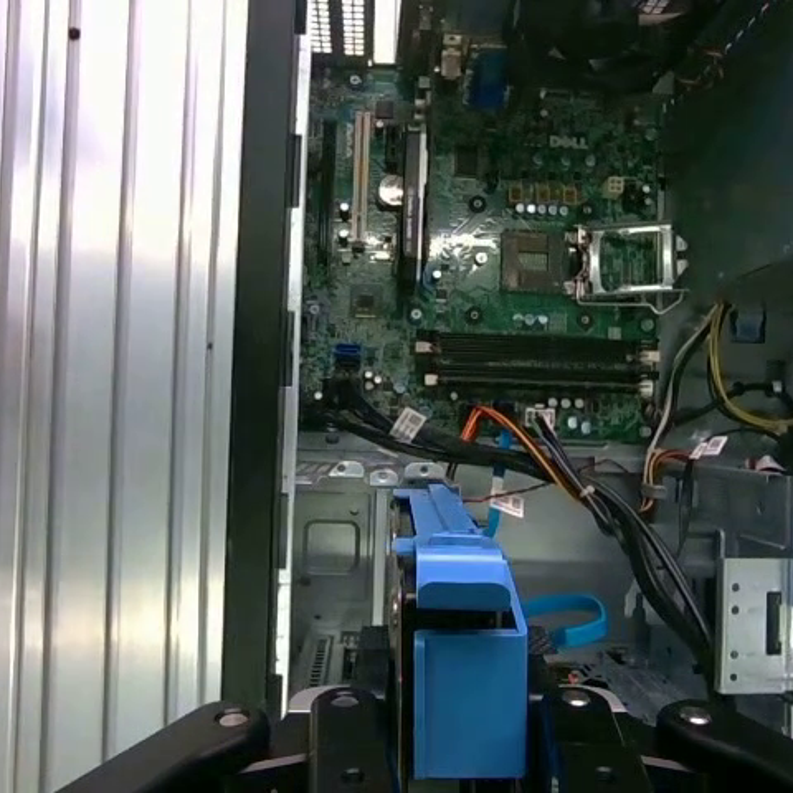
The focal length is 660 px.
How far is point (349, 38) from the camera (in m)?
0.405
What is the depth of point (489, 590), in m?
0.124
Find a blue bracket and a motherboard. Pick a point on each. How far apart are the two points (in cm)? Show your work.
Blue bracket: pixel (470, 673), depth ≈ 12.0 cm
Motherboard: pixel (493, 255), depth ≈ 43.7 cm
Gap across the image ≈ 15.6 cm
Depth gap = 43.7 - 12.0 = 31.7 cm
Distance = sqrt(gap across the image^2 + depth gap^2) = sqrt(15.6^2 + 31.7^2) = 35.3 cm
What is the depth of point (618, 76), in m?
0.380
